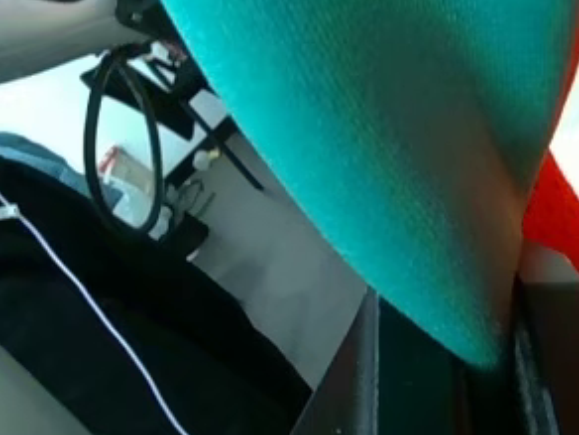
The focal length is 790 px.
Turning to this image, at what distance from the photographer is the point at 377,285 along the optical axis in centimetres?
6.7

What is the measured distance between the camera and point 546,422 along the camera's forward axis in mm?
62

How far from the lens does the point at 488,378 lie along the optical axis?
0.070 metres

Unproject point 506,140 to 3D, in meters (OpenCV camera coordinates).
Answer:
(0.020, -0.007, 0.070)

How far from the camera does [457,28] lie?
65mm

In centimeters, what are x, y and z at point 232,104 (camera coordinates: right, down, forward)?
(-0.4, -0.9, 6.2)

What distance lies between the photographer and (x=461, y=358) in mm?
69

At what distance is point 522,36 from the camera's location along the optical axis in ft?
0.215

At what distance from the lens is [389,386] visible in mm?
63

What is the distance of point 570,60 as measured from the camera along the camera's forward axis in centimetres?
6.9

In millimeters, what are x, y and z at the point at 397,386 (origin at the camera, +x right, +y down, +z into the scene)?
(9, 14, 63)

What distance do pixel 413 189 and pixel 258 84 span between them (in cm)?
1.5

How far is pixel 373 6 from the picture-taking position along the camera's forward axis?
0.204ft
